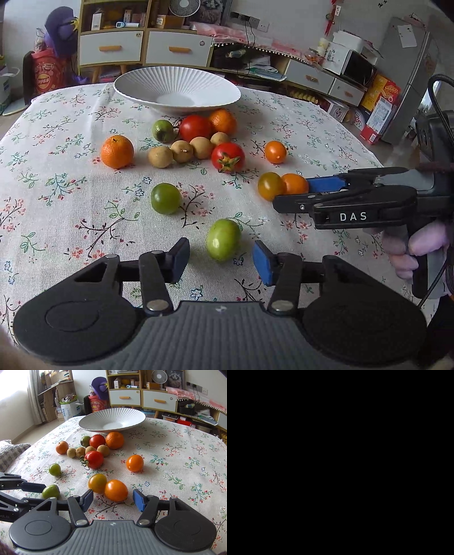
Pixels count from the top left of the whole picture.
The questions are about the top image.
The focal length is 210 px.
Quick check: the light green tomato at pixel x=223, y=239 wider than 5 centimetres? nope
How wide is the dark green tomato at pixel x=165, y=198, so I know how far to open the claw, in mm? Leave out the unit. 27
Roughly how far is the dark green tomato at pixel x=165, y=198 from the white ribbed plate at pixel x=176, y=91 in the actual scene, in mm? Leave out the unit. 268
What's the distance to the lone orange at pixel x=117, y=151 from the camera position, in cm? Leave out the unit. 19.0
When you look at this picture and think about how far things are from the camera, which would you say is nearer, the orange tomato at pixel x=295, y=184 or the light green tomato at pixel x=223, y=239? light green tomato
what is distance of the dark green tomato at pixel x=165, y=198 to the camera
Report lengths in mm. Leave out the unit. 171
